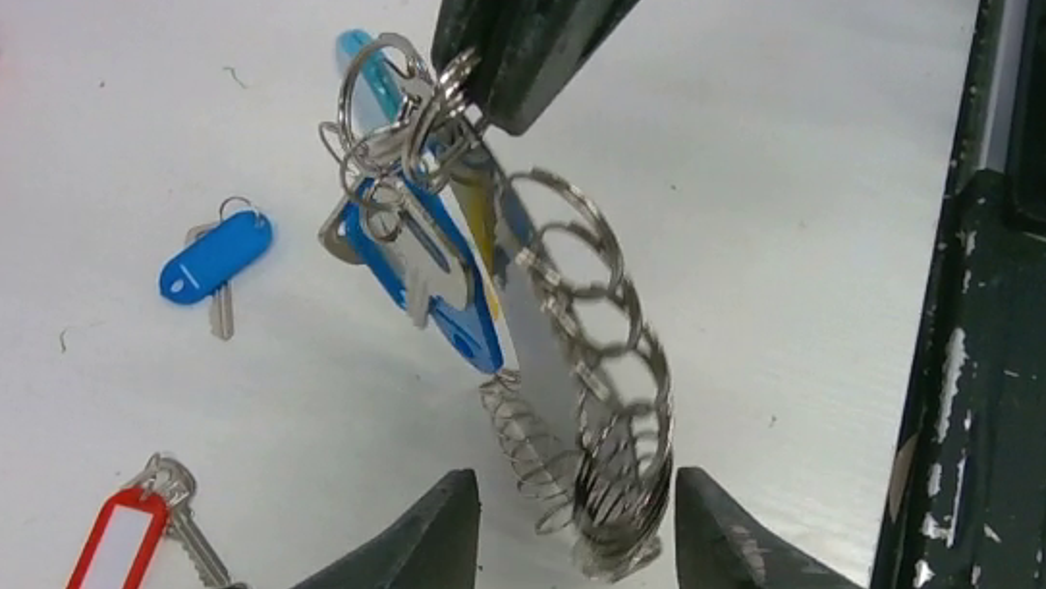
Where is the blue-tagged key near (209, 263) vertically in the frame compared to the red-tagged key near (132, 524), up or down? Up
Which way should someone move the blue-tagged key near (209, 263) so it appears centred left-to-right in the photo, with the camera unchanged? Right
